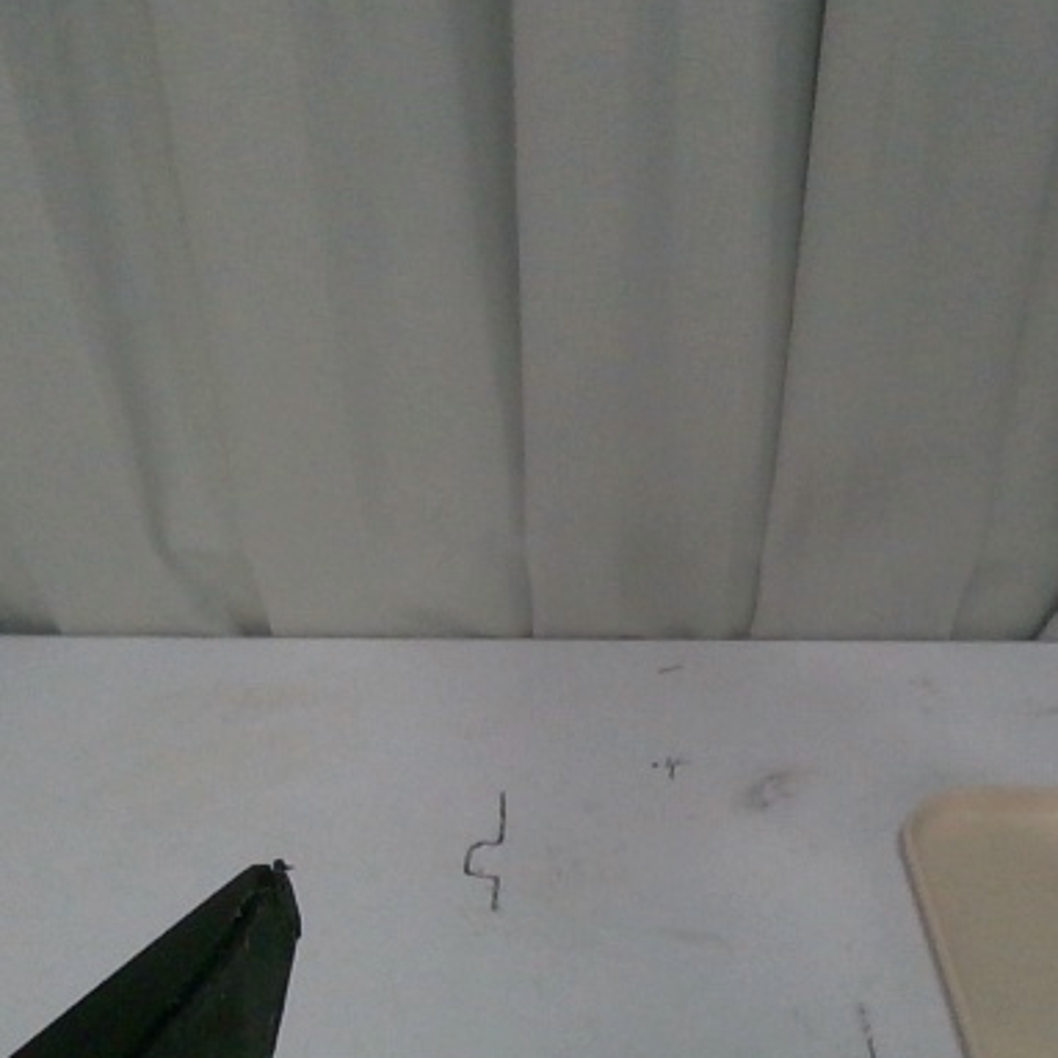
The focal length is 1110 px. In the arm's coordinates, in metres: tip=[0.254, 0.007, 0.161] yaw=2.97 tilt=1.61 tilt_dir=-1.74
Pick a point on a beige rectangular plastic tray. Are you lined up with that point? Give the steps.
Beige rectangular plastic tray: pixel (1051, 890)
Spot straight below the gripper: below the picture
Gap right in the picture: about 0.175 m
Gap up in the picture: about 0.264 m
Picture right, in the arm's axes = (cos(yaw), sin(yaw)) = (cos(2.97), sin(2.97)) = (-0.985, 0.171)
Picture up, in the arm's axes = (-sin(yaw), cos(yaw)) = (-0.171, -0.985)
Move = gap right * picture right + gap up * picture up = 0.175 * (-0.985, 0.171) + 0.264 * (-0.171, -0.985) = (-0.218, -0.230) m
New position = tip + move = (0.254, 0.007) + (-0.218, -0.230) = (0.036, -0.223) m
Distance to move = sqrt((-0.218)^2 + (-0.230)^2) = 0.317 m
Lined up (within 0.02 m)? 0.317 >= 0.02, so no
